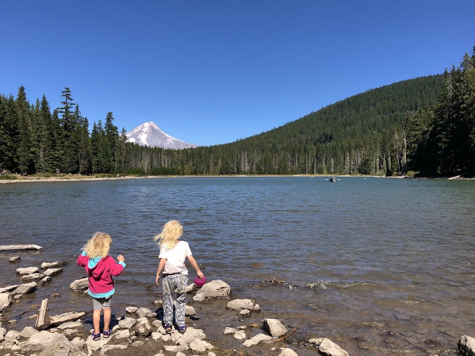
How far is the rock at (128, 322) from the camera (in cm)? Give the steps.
Opposite edges: (118, 322), (135, 322)
Physical size ≈ 38.9 cm
Size in the image = 135 - 118 = 17 px
Focal length ≈ 290 px
Distance = focal length * physical size / size in the image = 290 * 38.9 / 17 = 663.6 cm
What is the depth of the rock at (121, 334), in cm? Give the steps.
Opposite edges: (112, 335), (130, 334)
Physical size ≈ 37.5 cm
Size in the image = sqrt((130 - 112)^2 + (335 - 334)^2) = 18 px
Distance = focal length * physical size / size in the image = 290 * 37.5 / 18 = 604.2 cm
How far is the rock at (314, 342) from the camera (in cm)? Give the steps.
Opposite edges: (306, 341), (322, 341)
Physical size ≈ 32.9 cm
Size in the image = 322 - 306 = 16 px
Distance = focal length * physical size / size in the image = 290 * 32.9 / 16 = 596.3 cm
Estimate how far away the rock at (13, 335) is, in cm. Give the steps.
Opposite edges: (4, 337), (19, 333)
Physical size ≈ 32.0 cm
Size in the image = sqrt((19 - 4)^2 + (337 - 333)^2) = 16 px
Distance = focal length * physical size / size in the image = 290 * 32.0 / 16 = 580.0 cm
